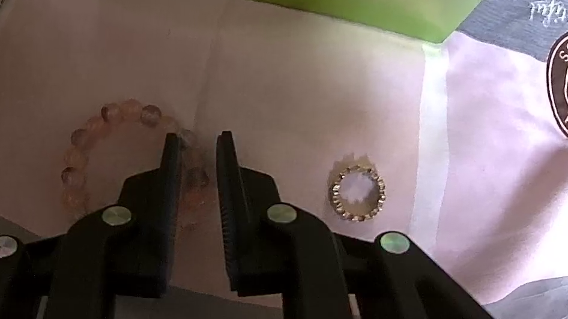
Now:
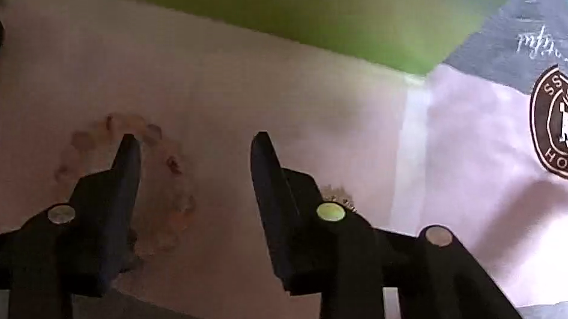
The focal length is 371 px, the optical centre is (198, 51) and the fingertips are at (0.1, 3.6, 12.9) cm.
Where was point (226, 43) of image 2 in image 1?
[238, 17]
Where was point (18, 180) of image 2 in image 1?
[32, 167]
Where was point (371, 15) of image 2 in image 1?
out of view
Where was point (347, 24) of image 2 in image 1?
out of view
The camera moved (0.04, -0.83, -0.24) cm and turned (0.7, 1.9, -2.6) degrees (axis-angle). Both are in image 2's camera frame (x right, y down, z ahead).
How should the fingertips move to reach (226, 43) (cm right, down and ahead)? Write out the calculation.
Same point in image 1: (238, 17)
Lens distortion: small
With the camera's turn undone = (238, 17) rotated by (-0.7, -1.9, 2.6) degrees = (227, 23)
Parallax in y = 23 - 43 = -20 px
Pixels from centre = 23 - 51 = -28 px
Depth = (focal length * move down - pixels from centre * move ahead) / parallax = (371 * (-0.83) - (-28) * (-0.24)) / (-20) = (-307.93 - 6.72) / (-20) = -314.65 / (-20) = 15.7 cm
Right of the camera = (x - centre x) * depth / focal length = (226 - 198) * 15.7 / 371 = 1.2 cm
Down from the camera = (y - centre y) * depth / focal length = (43 - 51) * 15.7 / 371 = -0.3 cm
From the fingertips = (right, down, depth) - fingertips = (1.2, -0.3, 15.7) - (0.1, 3.6, 12.9) = (1.1, -3.9, 2.8) cm
Is that point where the fingertips would close? no
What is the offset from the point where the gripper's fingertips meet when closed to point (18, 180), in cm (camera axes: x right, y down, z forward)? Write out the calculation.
Same point in image 1: (32, 167)
Lens distortion: too large to triangulate
Depth ≈ 12.6 cm
Right of the camera ≈ -7.0 cm
Down from the camera ≈ 5.0 cm
From the fingertips = (right, down, depth) - fingertips = (-7.0, 5.0, 12.6) - (0.1, 3.6, 12.9) = (-7.1, 1.4, -0.3) cm
Is that point where the fingertips would close? no
